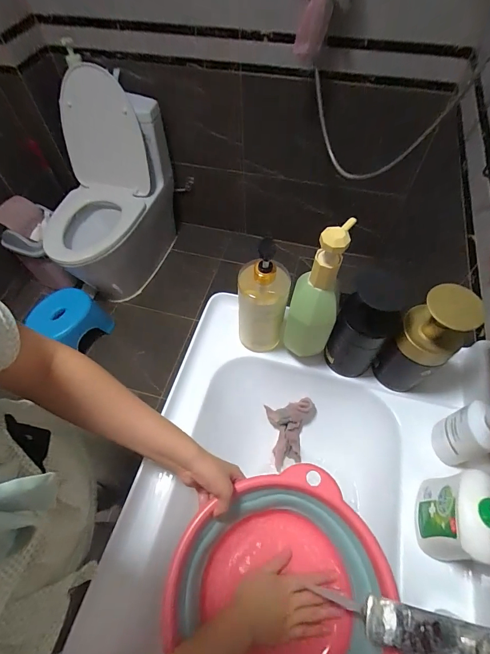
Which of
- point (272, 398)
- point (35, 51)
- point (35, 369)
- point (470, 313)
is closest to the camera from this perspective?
point (35, 369)

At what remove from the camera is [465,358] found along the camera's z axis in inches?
23.03

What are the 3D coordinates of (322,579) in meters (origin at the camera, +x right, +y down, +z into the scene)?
(0.108, 0.353, 0.467)

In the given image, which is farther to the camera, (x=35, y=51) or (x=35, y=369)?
(x=35, y=51)

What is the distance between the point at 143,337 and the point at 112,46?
135.8 cm

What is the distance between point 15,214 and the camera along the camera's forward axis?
146.0 cm

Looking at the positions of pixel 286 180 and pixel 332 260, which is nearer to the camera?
pixel 332 260

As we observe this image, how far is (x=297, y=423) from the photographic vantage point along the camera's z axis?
0.614 m

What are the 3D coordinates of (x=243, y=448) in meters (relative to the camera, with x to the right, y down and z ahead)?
(-0.004, 0.248, 0.682)

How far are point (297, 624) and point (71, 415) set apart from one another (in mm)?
401

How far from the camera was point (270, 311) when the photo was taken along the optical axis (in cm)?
49.6

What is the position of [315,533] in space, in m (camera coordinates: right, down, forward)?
(0.107, 0.314, 0.507)

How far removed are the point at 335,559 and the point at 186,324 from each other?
53.56 inches

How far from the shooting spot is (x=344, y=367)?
567mm

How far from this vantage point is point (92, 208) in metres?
1.629

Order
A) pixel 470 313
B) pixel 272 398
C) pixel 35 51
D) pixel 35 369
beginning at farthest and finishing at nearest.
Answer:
pixel 35 51
pixel 272 398
pixel 470 313
pixel 35 369

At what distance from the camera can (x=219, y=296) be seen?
653 mm

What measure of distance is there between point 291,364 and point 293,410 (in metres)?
0.085

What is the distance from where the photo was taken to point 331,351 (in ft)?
1.807

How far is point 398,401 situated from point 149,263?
1540 millimetres

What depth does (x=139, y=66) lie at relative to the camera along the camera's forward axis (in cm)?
143.0

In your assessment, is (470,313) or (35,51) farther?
(35,51)

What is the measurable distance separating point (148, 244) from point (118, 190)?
0.994 ft
